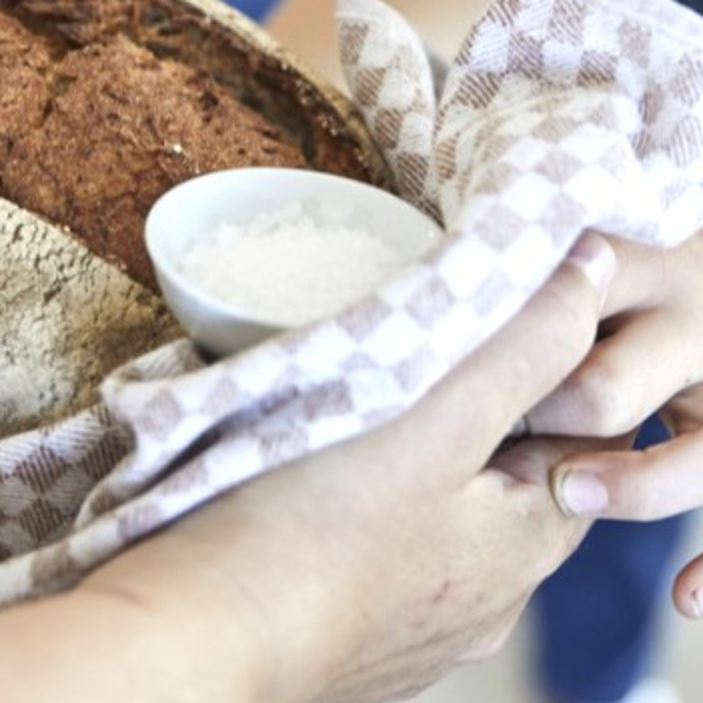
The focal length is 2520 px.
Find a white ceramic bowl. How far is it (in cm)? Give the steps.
Location: (249, 207)
Edge pixels: (155, 267), (419, 209)
Size in the image = √((419 - 155)² + (267 - 209)²) = 270 px
Actual size ≈ 7.6 cm
Distance = focal length · actual size / size in the image = 2520 · 7.6 / 270 = 70.9 cm
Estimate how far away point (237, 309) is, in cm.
66.9
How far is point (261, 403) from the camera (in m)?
0.655
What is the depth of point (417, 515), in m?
0.664
